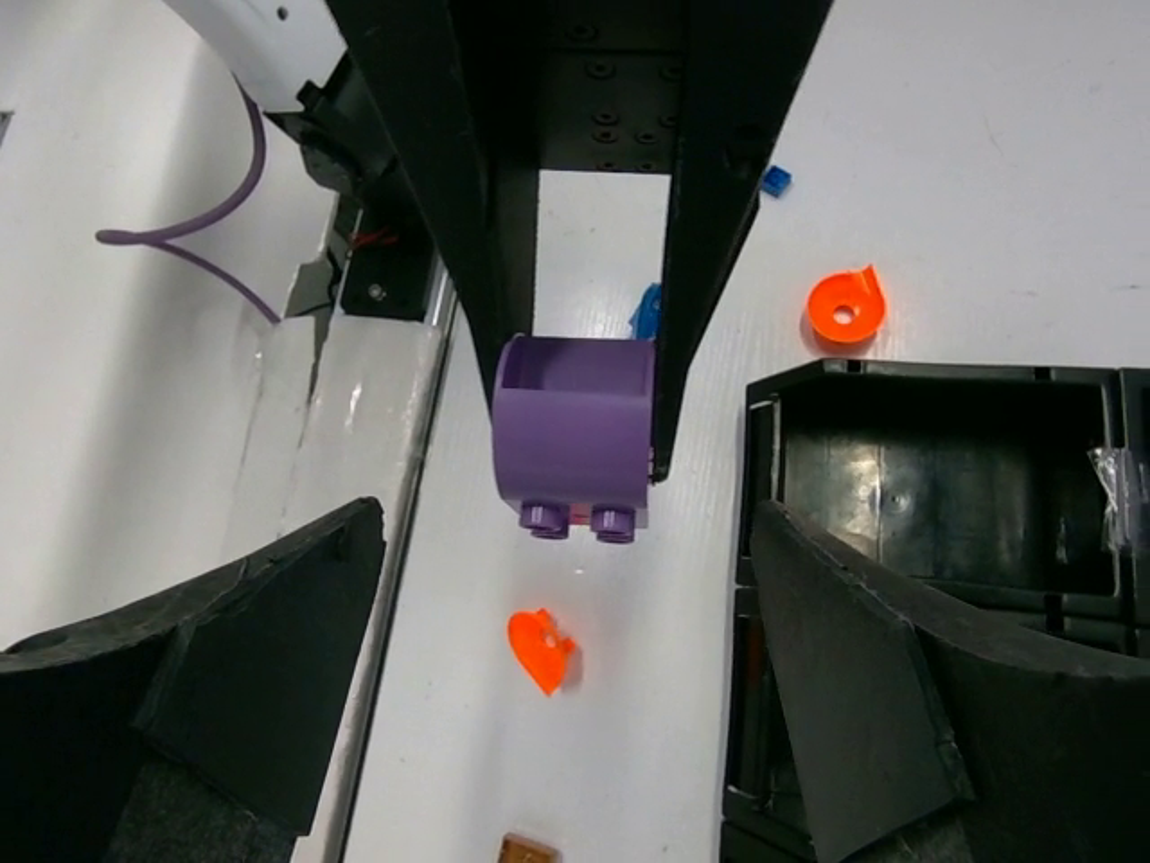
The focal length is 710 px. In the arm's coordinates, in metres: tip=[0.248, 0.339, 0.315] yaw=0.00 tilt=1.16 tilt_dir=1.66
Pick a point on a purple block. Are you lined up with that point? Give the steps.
Purple block: pixel (572, 396)
Where the gripper would land if lowered vertically: (566, 517)
Offset right in the picture ≈ 0.005 m
Offset up in the picture ≈ 0.021 m
Picture right, in the arm's axes = (cos(yaw), sin(yaw)) = (cos(0.00), sin(0.00)) = (1.000, 0.000)
Picture up, in the arm's axes = (-sin(yaw), cos(yaw)) = (0.000, 1.000)
Move = offset right × picture right + offset up × picture up = 0.005 × (1.000, 0.000) + 0.021 × (0.000, 1.000) = (0.005, 0.021) m
Target = tip + move = (0.248, 0.339) + (0.005, 0.021) = (0.253, 0.360) m
Distance to move = √(0.005² + 0.021²) = 0.022 m
Lined up (within 0.02 m)? 0.022 ≥ 0.02, so no
